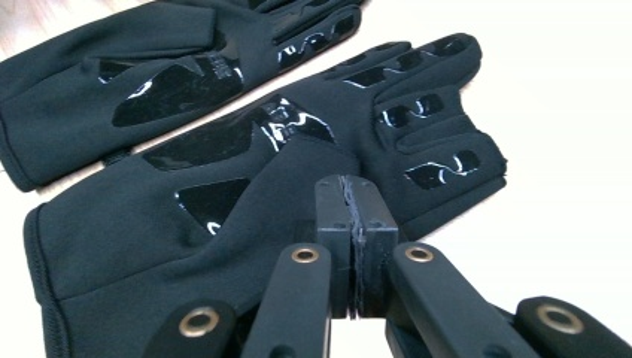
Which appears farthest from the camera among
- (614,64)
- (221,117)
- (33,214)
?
(614,64)

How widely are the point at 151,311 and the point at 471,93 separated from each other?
181 mm

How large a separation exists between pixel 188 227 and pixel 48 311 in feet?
0.157

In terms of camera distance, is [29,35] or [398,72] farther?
[29,35]

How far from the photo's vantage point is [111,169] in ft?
0.467

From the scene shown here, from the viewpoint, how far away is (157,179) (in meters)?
0.137

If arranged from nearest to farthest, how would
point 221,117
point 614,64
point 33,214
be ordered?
point 33,214 < point 221,117 < point 614,64

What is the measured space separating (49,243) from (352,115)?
0.425 ft

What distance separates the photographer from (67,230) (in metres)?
0.119

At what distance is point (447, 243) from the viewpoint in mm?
129

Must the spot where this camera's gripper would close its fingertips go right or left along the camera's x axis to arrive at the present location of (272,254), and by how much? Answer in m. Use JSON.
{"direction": "left", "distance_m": 0.023}

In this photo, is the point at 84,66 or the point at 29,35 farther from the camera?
the point at 29,35

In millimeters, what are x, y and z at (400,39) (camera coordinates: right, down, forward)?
(52, -85, 198)

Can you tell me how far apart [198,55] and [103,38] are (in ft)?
0.192

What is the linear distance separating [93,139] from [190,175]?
6.7cm

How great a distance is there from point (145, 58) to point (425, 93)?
15.8 centimetres

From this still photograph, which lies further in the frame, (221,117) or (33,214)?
(221,117)

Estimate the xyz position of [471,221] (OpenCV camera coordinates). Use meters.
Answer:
(0.066, 0.018, 0.136)

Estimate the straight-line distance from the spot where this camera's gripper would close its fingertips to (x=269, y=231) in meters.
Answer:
0.028

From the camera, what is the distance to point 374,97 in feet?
0.527

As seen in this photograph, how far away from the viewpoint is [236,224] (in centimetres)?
11.3

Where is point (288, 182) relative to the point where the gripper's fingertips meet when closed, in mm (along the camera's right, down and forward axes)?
(-19, -5, 11)

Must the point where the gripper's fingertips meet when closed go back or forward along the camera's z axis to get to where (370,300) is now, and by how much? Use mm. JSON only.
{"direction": "back", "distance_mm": 39}

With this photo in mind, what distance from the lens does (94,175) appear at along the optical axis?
0.140 metres

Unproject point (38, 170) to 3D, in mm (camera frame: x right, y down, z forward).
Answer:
(-133, -4, 154)

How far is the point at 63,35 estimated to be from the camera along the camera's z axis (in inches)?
7.35

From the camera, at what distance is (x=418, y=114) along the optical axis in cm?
15.5
